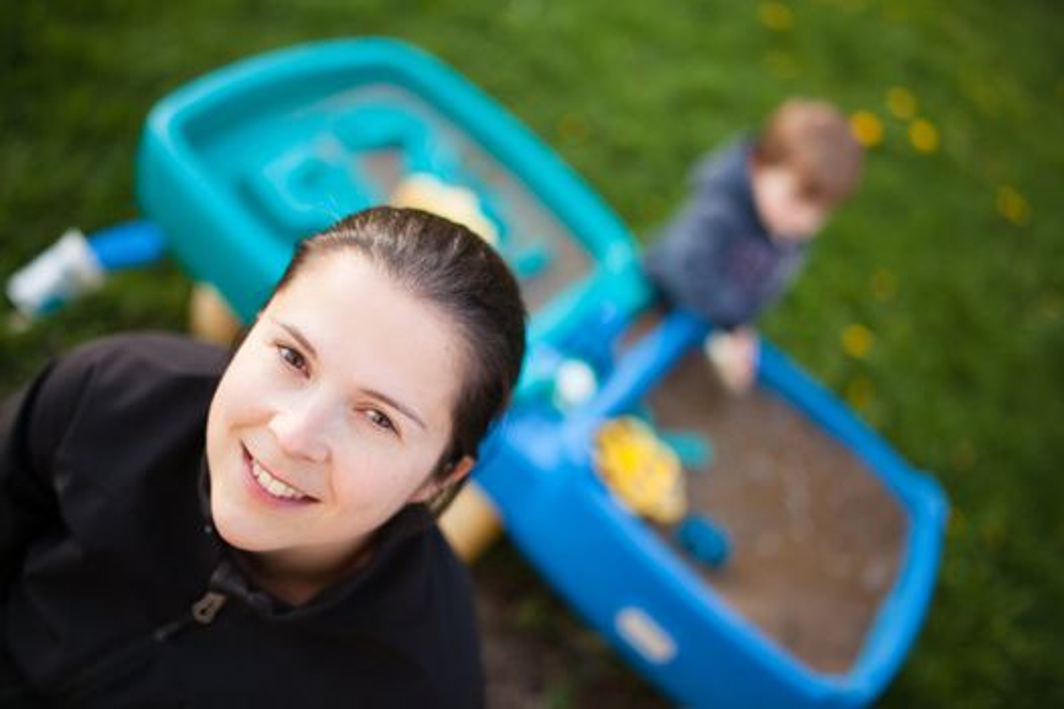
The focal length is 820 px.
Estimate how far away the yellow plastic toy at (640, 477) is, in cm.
193.8
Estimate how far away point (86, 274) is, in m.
1.898
